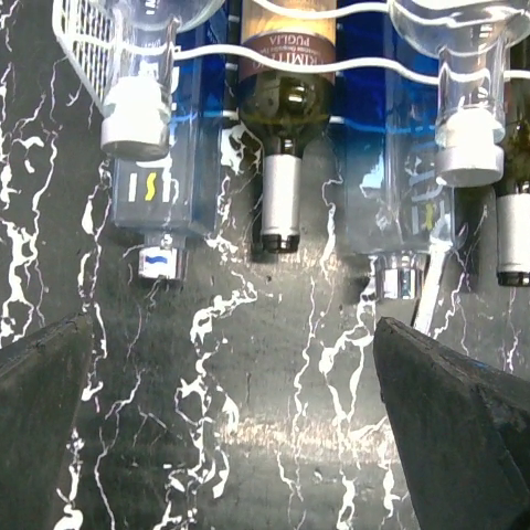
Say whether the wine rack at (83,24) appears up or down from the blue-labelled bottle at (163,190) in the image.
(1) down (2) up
2
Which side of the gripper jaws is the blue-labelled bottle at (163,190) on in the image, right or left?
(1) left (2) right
1
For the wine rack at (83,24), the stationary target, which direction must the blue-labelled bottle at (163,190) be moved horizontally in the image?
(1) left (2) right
1
